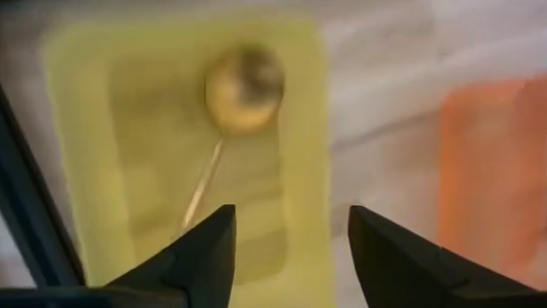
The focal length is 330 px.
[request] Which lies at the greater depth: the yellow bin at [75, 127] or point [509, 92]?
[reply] point [509, 92]
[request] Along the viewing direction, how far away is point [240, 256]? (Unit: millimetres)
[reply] 244
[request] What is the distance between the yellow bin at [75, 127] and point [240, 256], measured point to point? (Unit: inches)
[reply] 5.5
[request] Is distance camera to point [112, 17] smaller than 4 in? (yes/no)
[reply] no
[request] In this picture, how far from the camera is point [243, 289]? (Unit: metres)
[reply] 0.249
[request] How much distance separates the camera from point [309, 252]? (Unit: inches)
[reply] 10.1
